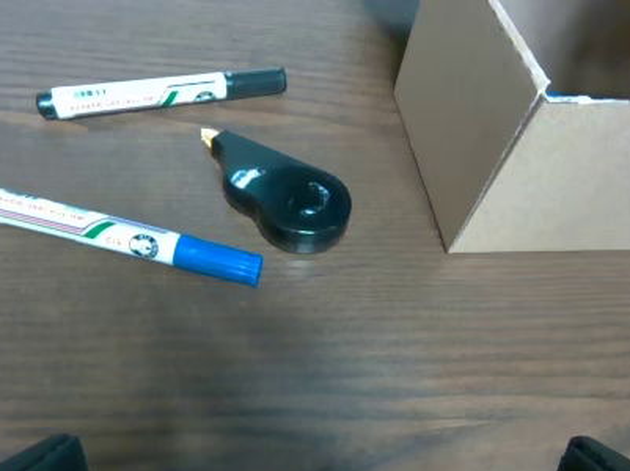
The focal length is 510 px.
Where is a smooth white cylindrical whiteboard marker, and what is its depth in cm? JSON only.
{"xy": [68, 102], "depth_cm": 26.9}
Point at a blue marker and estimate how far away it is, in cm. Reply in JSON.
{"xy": [11, 209], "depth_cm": 22.5}
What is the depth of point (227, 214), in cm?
26.0
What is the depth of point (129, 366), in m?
0.209
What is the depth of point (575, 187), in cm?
22.9
